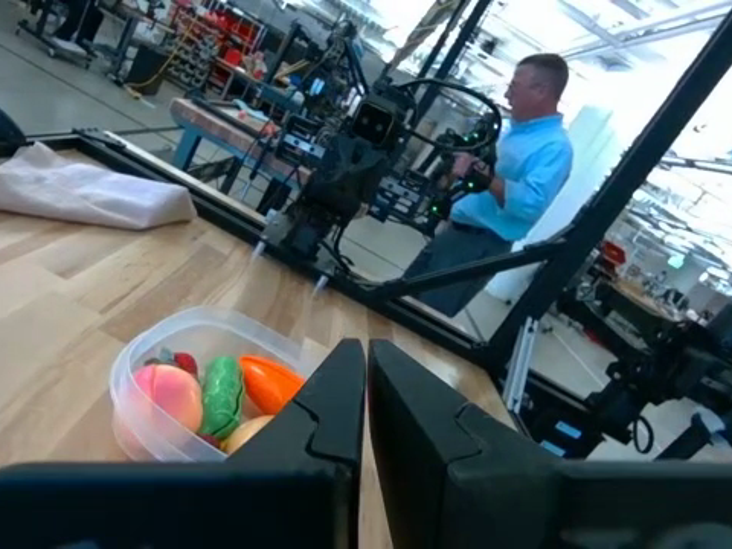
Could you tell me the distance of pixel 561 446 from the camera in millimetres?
873

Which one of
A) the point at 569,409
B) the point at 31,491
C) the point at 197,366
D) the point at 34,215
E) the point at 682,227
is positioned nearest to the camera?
the point at 31,491

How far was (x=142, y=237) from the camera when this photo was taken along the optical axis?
0.542 metres

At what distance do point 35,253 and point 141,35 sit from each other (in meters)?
4.710

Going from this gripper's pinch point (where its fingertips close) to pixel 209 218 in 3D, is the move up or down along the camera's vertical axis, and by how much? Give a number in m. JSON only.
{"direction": "up", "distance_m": 0.104}

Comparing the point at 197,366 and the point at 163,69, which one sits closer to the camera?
the point at 197,366

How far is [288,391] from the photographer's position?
367 millimetres

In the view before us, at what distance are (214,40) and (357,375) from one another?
4623 millimetres

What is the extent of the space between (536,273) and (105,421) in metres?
0.656

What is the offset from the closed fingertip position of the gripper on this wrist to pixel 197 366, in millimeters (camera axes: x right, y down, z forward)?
(-125, 47, 242)

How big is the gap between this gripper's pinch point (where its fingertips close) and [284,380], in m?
0.278

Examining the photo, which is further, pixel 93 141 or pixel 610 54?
pixel 610 54

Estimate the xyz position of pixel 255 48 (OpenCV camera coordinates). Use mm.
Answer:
(-911, -1855, 3989)

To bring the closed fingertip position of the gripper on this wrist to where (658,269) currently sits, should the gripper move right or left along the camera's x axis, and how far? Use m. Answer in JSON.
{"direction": "right", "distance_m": 2.430}

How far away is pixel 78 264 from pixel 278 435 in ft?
1.450

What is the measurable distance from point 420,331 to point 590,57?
4.609 metres

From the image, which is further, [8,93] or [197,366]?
[8,93]

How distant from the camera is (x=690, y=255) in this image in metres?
4.178

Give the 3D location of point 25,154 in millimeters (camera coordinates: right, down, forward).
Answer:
(-386, -136, 528)

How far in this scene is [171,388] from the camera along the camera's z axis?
294mm

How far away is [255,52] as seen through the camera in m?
3.978

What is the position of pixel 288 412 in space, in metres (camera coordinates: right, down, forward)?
(-0.011, 0.020, 0.070)

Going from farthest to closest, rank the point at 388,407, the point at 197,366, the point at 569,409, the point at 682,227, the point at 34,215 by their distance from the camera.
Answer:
the point at 682,227 → the point at 569,409 → the point at 34,215 → the point at 197,366 → the point at 388,407

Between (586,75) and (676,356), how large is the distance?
173.49 inches

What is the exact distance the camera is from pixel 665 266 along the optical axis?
4.269 m

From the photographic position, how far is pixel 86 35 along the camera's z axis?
171.90 inches

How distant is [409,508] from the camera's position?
7.6 centimetres
